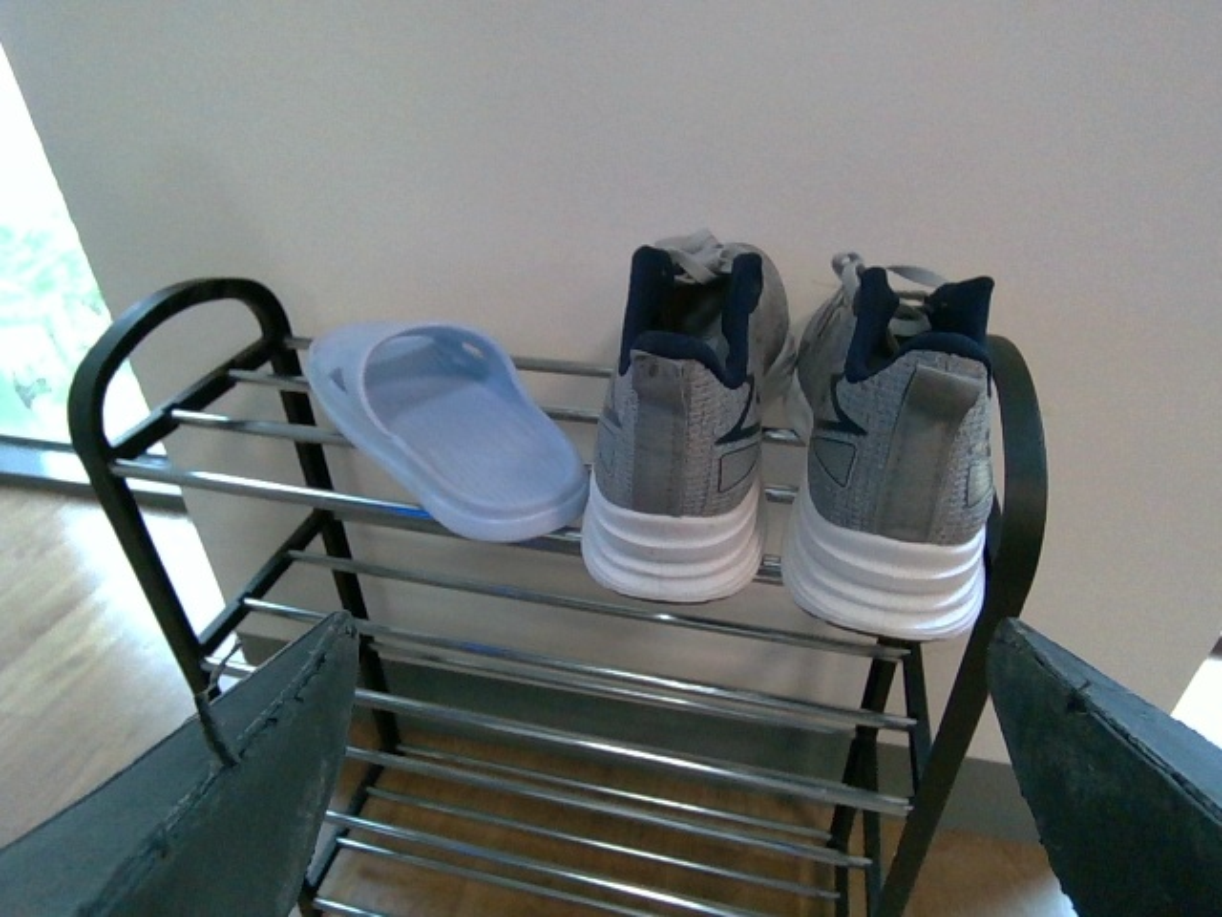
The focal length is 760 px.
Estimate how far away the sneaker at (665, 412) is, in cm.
31.2
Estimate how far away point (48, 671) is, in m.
1.023
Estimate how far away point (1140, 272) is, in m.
0.457
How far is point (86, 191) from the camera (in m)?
0.594
